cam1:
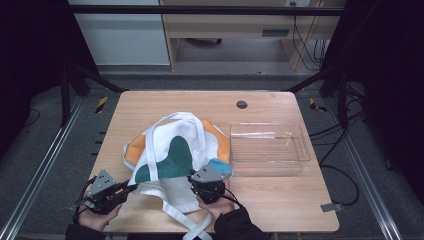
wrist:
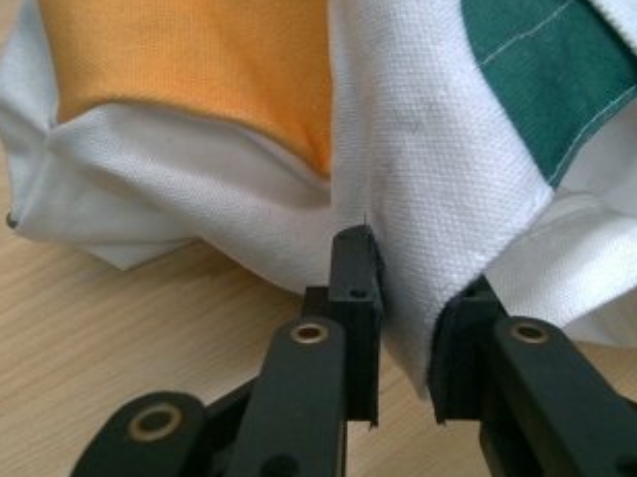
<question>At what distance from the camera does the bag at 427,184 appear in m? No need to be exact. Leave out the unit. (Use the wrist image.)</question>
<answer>0.08</answer>
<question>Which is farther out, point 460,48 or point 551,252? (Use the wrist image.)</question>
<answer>point 551,252</answer>
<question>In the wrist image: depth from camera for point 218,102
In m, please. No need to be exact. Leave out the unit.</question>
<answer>0.10</answer>
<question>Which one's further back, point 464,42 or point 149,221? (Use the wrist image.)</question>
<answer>point 149,221</answer>
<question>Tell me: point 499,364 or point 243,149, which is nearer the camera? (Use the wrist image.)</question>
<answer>point 499,364</answer>
